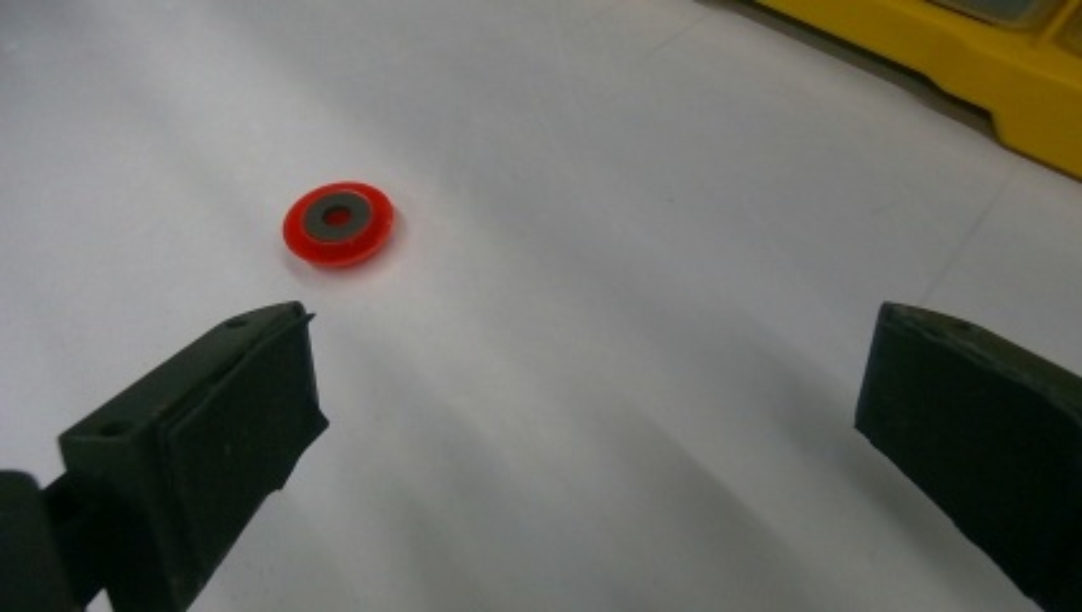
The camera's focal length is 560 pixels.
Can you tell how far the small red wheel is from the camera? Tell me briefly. 150mm, roughly.
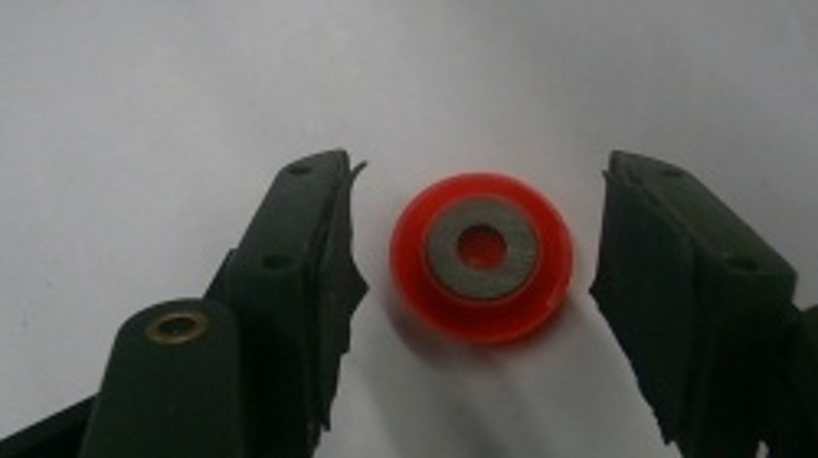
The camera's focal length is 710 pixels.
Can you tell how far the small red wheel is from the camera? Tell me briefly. 117mm, roughly.
